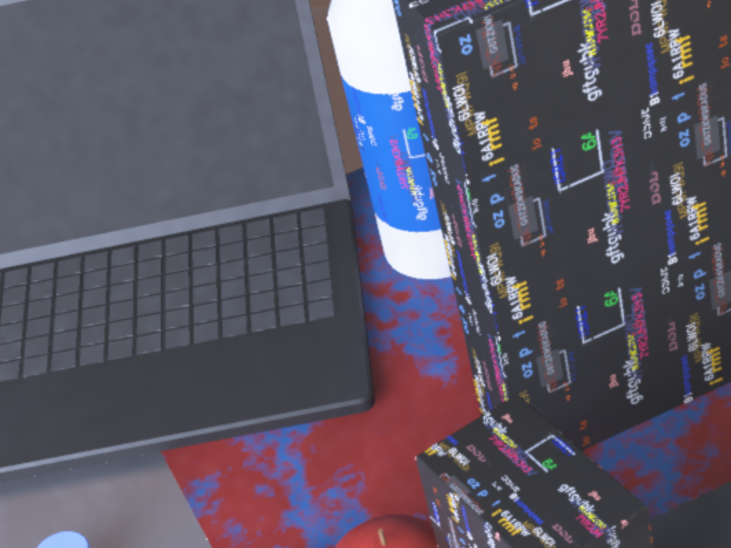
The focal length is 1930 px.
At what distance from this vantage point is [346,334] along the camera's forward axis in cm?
121.4

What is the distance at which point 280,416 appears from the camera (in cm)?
117.1

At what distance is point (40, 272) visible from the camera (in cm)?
132.0

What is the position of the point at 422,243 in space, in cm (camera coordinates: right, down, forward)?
(3.7, -1.9, 123.8)

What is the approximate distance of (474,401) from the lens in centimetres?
116.5

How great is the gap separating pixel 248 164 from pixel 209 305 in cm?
11.3

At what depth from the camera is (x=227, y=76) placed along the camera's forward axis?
1.306 metres

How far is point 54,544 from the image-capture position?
109.5 cm

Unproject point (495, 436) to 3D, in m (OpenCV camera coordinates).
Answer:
(0.062, 0.077, 0.913)

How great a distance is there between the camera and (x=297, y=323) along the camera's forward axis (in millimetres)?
1231

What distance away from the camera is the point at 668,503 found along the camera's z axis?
1.075 metres

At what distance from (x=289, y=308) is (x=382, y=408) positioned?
0.108m

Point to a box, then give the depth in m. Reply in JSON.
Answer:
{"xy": [620, 157], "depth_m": 1.001}

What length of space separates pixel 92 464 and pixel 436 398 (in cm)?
21.7

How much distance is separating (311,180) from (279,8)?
4.63 inches
